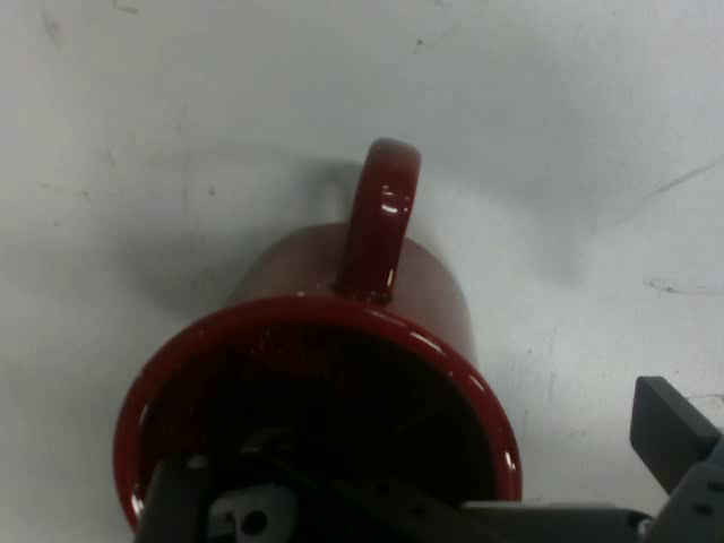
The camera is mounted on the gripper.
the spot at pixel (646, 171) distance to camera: 8.4in
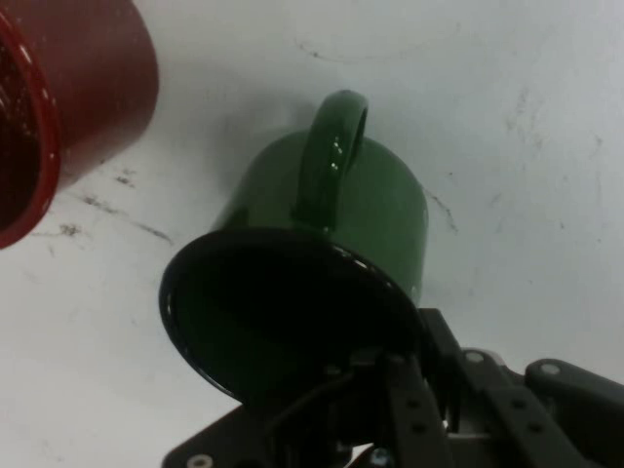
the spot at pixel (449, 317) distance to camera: 10.7in
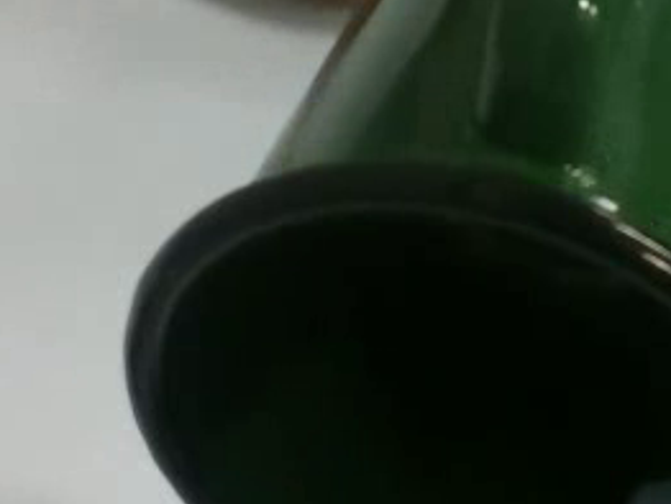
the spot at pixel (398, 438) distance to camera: 8.3in
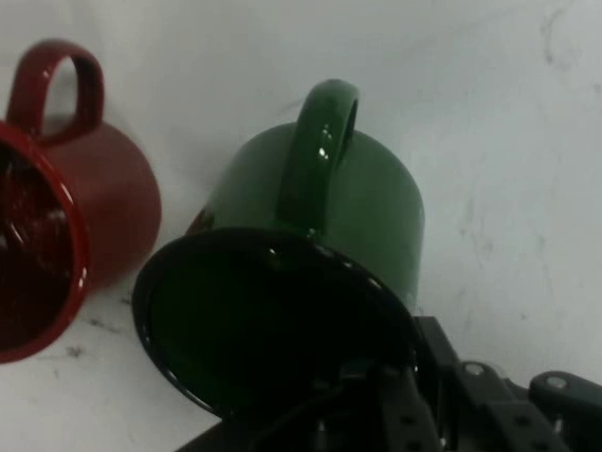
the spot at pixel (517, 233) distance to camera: 11.3in
